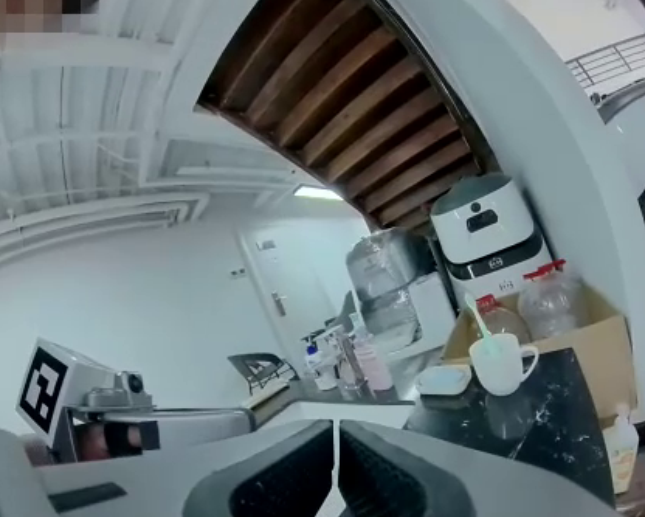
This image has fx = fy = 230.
The front-to-back separation from the surface at x=175, y=224 back to the surface at x=239, y=225 is two feet.
The picture puts the surface at x=500, y=345 at a depth of one foot.
The depth of the surface at x=191, y=336 is seven feet.
The Euclidean distance from the surface at x=217, y=221 to the surface at x=498, y=129 measures nine feet.
